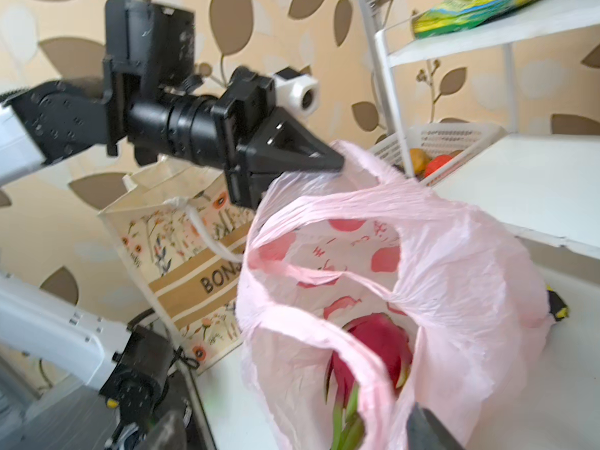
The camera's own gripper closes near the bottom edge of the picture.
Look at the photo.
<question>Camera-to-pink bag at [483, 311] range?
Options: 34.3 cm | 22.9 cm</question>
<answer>22.9 cm</answer>
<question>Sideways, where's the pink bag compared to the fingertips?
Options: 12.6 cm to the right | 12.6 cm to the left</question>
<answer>12.6 cm to the right</answer>
